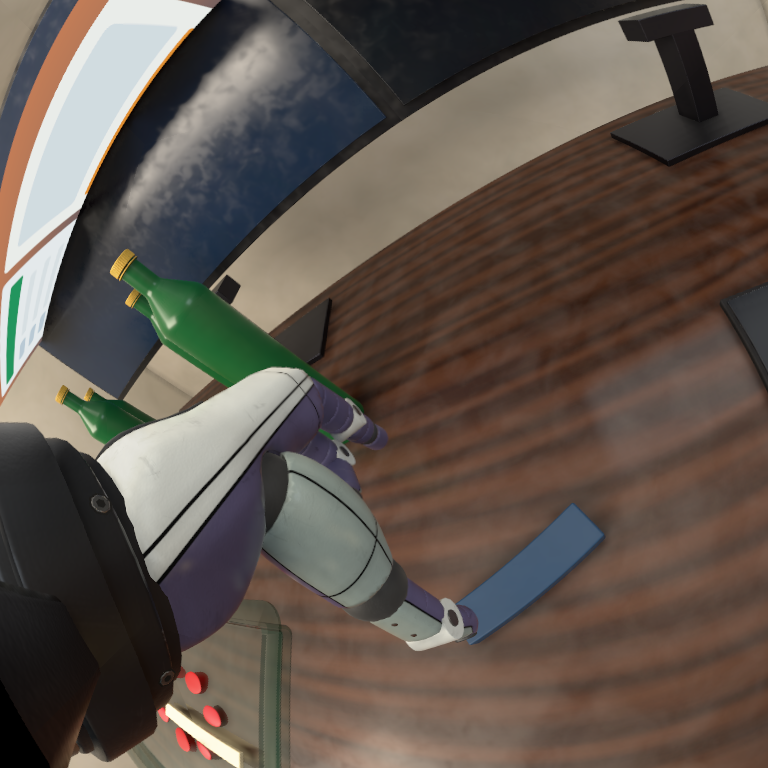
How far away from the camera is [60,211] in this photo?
0.362 meters

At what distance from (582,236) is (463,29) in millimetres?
334

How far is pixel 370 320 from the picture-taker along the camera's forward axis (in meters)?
0.621

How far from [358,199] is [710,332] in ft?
4.307

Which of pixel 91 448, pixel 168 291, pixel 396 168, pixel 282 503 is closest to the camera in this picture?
pixel 282 503

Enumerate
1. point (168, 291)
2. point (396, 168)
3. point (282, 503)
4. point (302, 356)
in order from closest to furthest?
point (282, 503) < point (168, 291) < point (302, 356) < point (396, 168)

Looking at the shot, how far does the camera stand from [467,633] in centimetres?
11.0

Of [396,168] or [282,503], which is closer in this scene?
[282,503]

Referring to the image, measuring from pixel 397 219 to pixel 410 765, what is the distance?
1.548 meters

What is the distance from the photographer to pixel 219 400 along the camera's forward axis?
88mm

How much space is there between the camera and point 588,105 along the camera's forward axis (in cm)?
90.0

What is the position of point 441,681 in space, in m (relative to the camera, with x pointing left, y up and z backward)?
(-0.051, -0.264, -0.233)

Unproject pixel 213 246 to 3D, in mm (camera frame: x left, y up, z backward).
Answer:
(303, 244, -547)

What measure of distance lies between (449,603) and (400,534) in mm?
256

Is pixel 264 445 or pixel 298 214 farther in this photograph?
pixel 298 214

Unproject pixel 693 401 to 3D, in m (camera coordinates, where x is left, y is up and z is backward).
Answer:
(-0.267, -0.015, -0.223)

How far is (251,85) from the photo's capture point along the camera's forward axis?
34.7 centimetres

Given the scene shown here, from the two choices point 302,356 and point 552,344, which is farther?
point 302,356

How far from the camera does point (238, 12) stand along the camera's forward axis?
0.254 meters

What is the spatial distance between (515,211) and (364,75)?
328 millimetres

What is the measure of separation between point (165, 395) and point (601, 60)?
2.896 m

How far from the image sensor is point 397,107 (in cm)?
39.4

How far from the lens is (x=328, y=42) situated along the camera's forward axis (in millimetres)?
313
